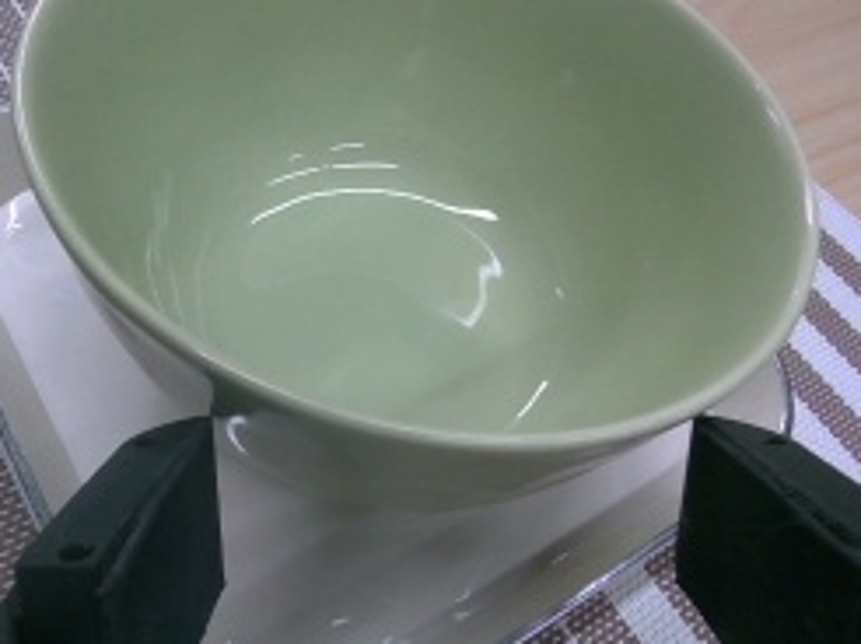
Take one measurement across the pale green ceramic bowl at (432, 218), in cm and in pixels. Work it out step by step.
True size ≈ 10.2 cm
Edge pixels: (71, 253), (813, 253)
Apparent size = 813 − 71 = 742 px
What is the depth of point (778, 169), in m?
0.12
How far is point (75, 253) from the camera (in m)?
0.09
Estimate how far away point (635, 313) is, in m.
0.15
